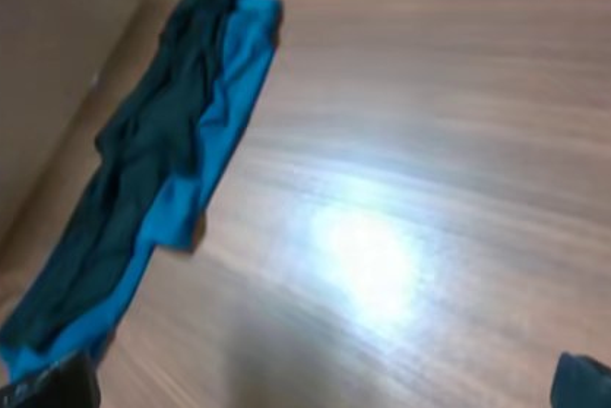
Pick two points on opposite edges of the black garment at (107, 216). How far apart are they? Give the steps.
True span: about 54.2 cm
Endpoints: (30, 345), (236, 3)
Apparent span = sqrt((236 - 30)^2 + (345 - 3)^2) = 399 px
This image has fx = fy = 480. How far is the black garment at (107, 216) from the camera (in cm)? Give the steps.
Depth = focal length * true span / apparent span = 480 * 54.2 / 399 = 65.2 cm
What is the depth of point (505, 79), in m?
0.428
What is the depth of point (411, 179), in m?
0.441
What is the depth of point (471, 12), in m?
0.480
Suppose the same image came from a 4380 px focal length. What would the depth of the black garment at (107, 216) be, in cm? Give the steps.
Depth = focal length * true span / apparent span = 4380 * 54.2 / 399 = 595.0 cm
